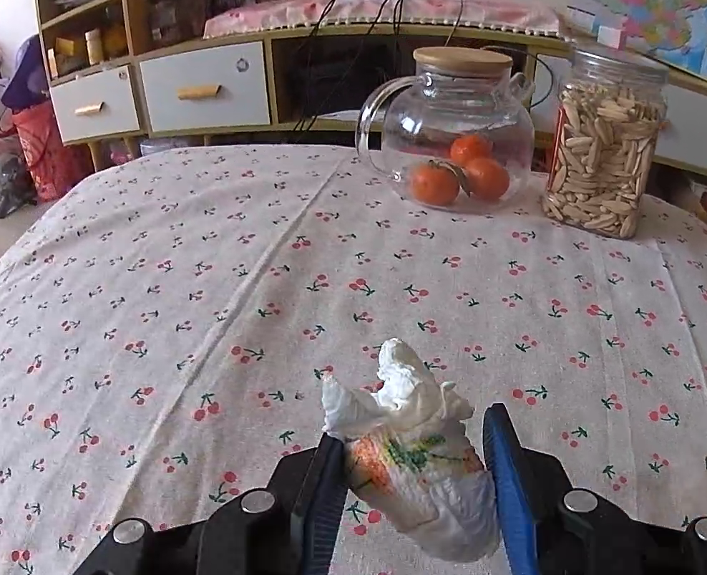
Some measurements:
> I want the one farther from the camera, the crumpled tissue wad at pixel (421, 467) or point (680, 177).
point (680, 177)
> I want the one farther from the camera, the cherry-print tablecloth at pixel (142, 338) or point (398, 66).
point (398, 66)
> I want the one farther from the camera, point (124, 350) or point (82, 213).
point (82, 213)
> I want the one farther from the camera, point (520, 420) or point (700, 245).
point (700, 245)
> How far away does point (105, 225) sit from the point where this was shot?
roughly 0.380 metres
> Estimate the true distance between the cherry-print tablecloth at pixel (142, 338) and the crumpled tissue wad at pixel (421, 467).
roughly 0.231 metres
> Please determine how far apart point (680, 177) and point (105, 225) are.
roughly 1.144 metres
